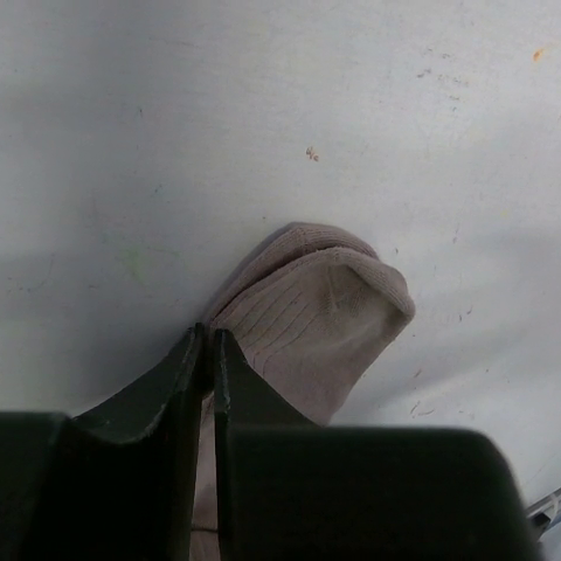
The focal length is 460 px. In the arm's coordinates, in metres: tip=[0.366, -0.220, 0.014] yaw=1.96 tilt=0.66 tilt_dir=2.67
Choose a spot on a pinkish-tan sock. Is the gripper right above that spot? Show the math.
Pinkish-tan sock: pixel (313, 311)
Spot straight below the gripper: (202, 330)
Offset right in the picture ≈ 0.043 m
Offset up in the picture ≈ -0.001 m
Picture right, in the arm's axes = (cos(yaw), sin(yaw)) = (cos(1.96), sin(1.96)) = (-0.379, 0.925)
Picture up, in the arm's axes = (-sin(yaw), cos(yaw)) = (-0.925, -0.379)
Move = offset right × picture right + offset up × picture up = 0.043 × (-0.379, 0.925) + (-0.001) × (-0.925, -0.379) = (-0.015, 0.040) m
Target = tip + move = (0.366, -0.220) + (-0.015, 0.040) = (0.351, -0.180) m
Distance to move = √((-0.015)² + 0.040²) = 0.043 m
Lined up (within 0.02 m)? 0.043 ≥ 0.02, so no
